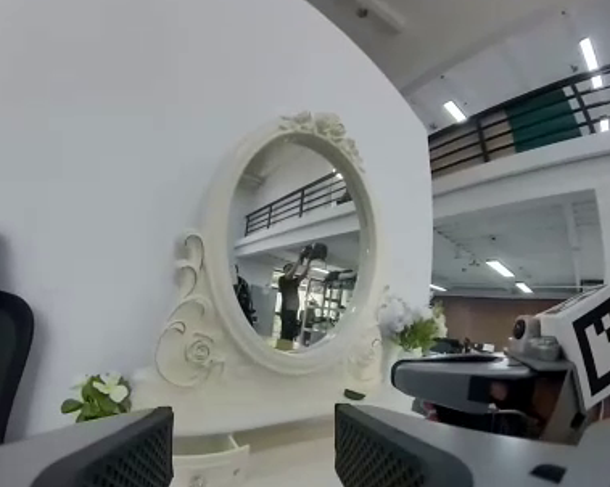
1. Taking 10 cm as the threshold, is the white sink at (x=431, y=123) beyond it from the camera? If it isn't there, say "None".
None
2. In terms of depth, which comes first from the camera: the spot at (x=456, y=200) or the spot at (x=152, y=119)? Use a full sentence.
Of the spot at (x=456, y=200) and the spot at (x=152, y=119), the one in front from the camera's view is the spot at (x=152, y=119).
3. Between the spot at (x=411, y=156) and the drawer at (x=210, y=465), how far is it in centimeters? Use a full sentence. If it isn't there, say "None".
The 3D distance between the drawer at (x=210, y=465) and the spot at (x=411, y=156) comes to 122.9 cm.
